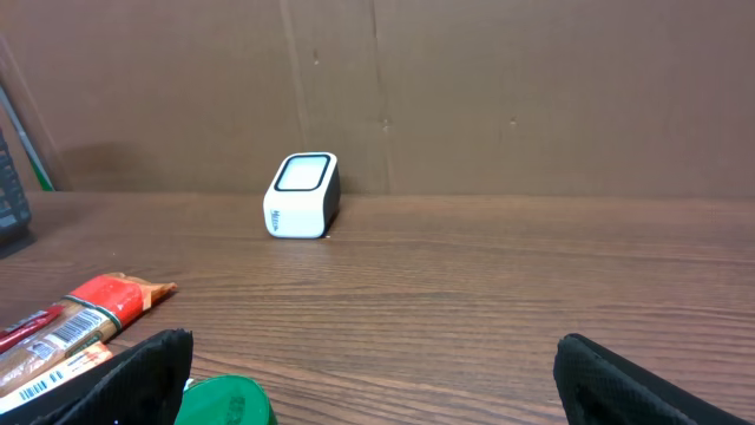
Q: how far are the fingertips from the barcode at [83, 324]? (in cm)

Approximately 40.0 cm

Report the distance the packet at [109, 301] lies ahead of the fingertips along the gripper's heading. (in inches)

Approximately 9.7 in

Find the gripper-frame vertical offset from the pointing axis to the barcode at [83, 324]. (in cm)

Down by 18.1 cm

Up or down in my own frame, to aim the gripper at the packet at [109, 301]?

Down

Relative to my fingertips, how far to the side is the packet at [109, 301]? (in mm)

Left by 278 mm

